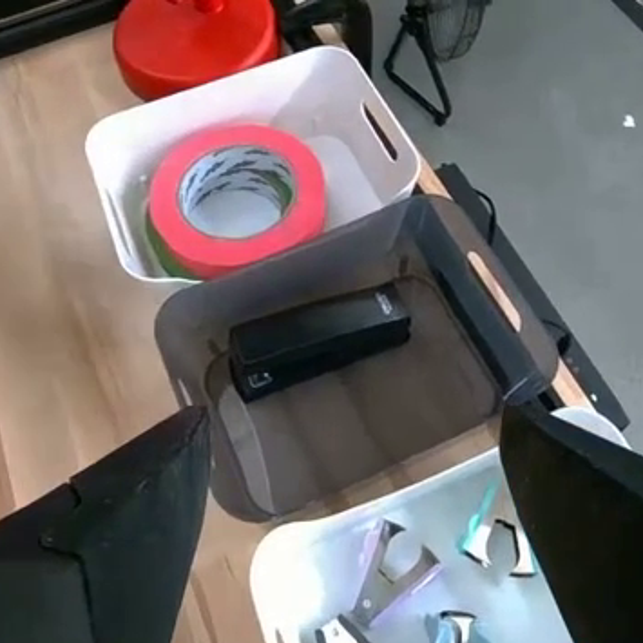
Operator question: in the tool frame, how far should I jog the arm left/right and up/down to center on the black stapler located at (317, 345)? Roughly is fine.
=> left 1 centimetre; down 8 centimetres
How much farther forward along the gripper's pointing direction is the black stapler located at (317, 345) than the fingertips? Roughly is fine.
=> 24 centimetres
